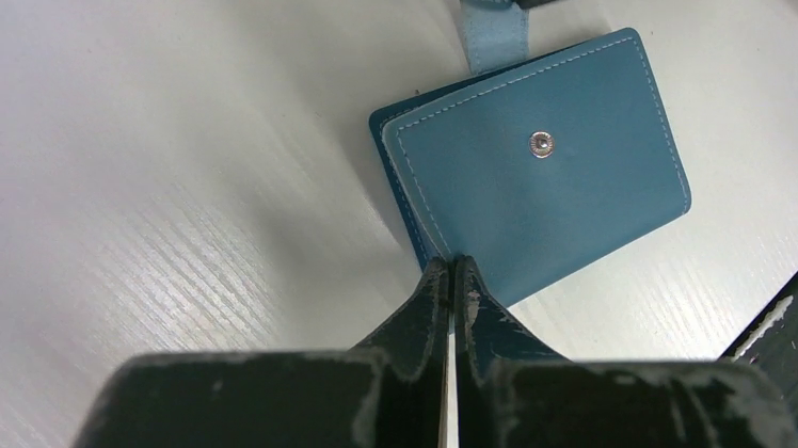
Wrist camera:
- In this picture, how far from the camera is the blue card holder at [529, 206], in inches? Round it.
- The depth is 6 in.
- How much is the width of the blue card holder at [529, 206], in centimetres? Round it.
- It measures about 10 cm.
